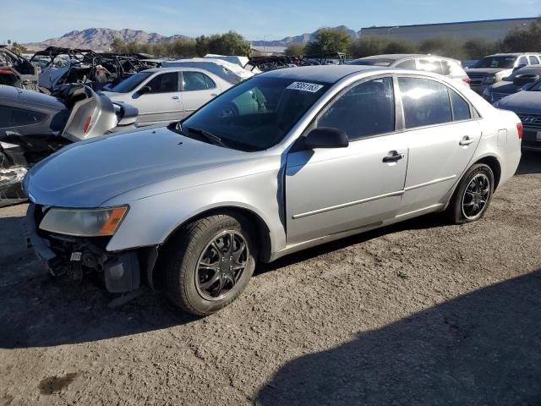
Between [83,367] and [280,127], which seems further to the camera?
[280,127]

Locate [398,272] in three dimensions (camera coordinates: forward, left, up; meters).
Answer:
(4.02, -1.07, -0.58)

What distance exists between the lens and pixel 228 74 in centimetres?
1464

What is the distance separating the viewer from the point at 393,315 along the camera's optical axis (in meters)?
3.39

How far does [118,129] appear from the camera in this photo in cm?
611

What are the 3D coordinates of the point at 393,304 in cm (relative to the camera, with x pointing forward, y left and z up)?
(354, -90, -74)

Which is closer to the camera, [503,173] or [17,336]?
[17,336]

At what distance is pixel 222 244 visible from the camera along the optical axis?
3.26 meters

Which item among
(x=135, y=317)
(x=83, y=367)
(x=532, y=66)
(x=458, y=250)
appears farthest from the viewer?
(x=532, y=66)

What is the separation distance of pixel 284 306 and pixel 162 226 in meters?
1.12

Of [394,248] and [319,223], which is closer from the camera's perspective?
[319,223]

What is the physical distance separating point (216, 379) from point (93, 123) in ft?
13.4

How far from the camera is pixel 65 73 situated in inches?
609

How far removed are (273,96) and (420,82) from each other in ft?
4.62

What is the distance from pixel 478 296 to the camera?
364 cm

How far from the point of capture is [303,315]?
3373 mm

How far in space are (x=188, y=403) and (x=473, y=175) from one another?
363 cm

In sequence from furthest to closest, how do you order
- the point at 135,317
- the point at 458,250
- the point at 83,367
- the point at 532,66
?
1. the point at 532,66
2. the point at 458,250
3. the point at 135,317
4. the point at 83,367

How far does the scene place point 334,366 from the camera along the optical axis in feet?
9.31

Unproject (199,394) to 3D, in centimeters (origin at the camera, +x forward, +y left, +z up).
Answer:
(261, 39, -104)

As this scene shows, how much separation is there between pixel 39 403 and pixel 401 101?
3480 millimetres

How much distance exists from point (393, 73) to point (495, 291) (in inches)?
78.9

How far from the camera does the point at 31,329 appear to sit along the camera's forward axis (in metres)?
3.16
